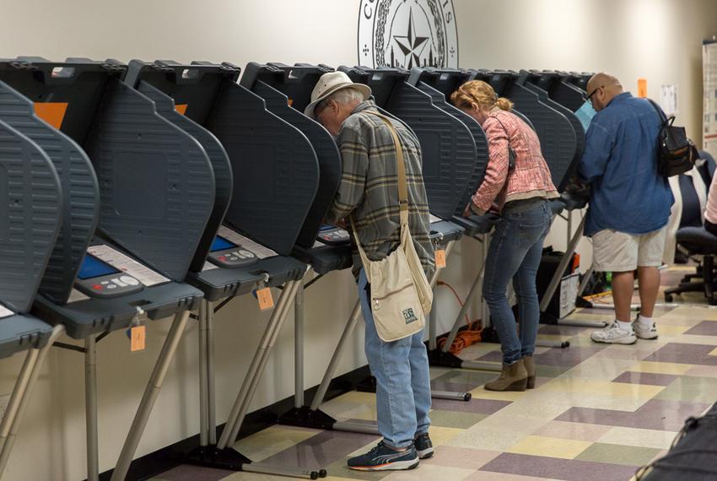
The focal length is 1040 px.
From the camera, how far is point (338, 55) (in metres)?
4.84

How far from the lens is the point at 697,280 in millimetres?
7922

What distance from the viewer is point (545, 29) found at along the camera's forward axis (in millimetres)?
7152

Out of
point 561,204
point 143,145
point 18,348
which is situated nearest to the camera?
point 18,348

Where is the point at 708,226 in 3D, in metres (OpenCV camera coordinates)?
(1.39, -0.06, 4.15)

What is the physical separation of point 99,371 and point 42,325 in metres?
1.01

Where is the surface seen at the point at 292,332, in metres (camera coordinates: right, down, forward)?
(-0.29, 0.40, 4.53)

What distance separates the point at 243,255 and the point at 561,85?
11.0 feet

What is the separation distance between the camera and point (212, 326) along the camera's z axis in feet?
12.7

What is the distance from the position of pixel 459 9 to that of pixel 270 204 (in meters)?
2.74

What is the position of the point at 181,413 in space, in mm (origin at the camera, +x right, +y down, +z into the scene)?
(-664, 648, 3920)

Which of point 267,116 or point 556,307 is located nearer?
point 267,116

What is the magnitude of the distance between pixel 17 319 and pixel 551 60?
5411 mm

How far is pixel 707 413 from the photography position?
187 cm

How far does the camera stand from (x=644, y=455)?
12.4 feet

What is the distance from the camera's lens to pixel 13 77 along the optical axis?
110 inches

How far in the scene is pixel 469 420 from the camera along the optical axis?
4320mm

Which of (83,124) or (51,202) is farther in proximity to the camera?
(83,124)

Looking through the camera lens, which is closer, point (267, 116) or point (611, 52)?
point (267, 116)

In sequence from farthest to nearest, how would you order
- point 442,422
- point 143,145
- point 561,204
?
point 561,204, point 442,422, point 143,145

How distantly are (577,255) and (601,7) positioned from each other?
2.53 metres

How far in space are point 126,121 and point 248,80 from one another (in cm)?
68

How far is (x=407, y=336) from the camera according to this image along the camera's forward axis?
354 centimetres
